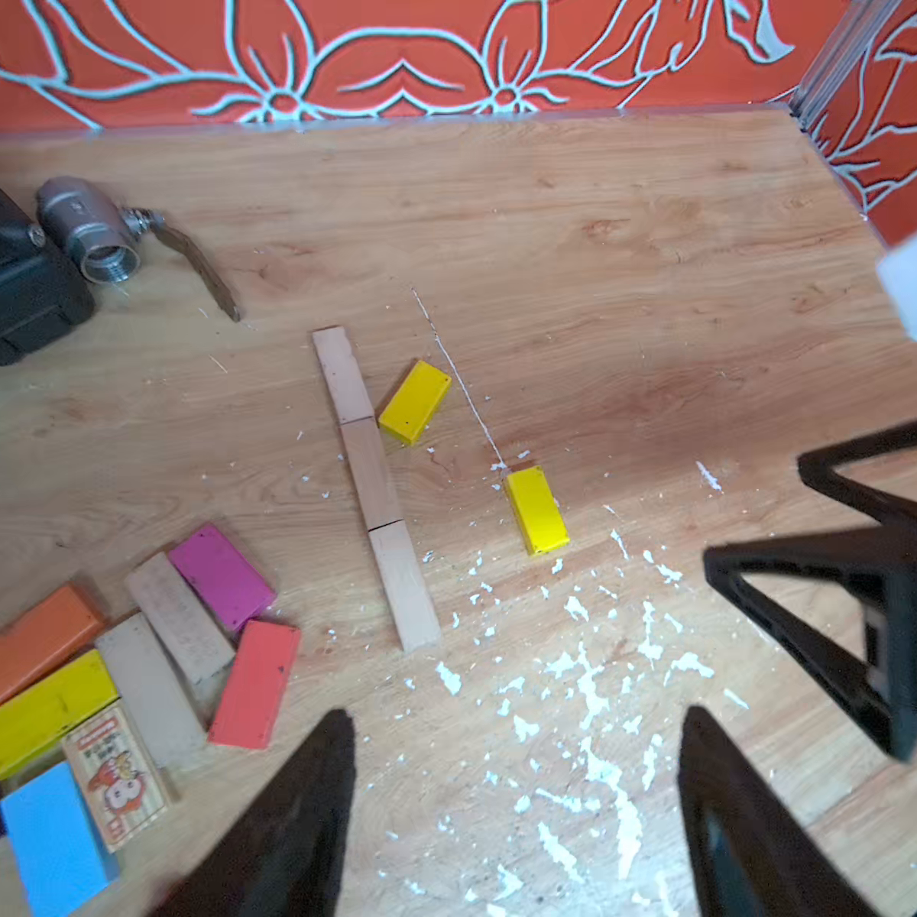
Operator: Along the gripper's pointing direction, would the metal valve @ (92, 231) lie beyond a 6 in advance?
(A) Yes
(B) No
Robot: A
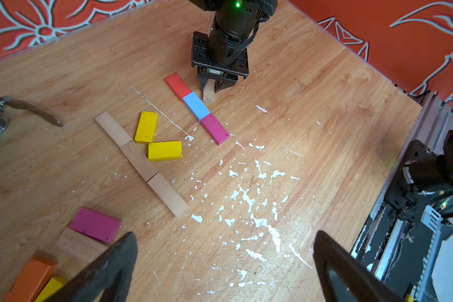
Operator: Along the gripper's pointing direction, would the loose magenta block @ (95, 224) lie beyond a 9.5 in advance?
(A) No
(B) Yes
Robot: A
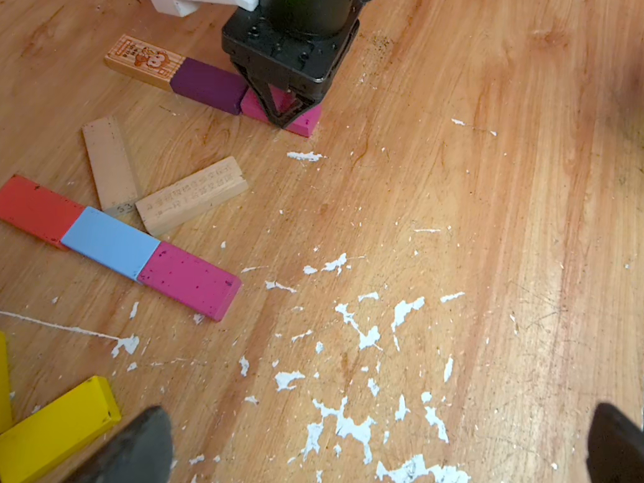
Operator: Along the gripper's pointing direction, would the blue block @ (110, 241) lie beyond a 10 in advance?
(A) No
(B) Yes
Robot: A
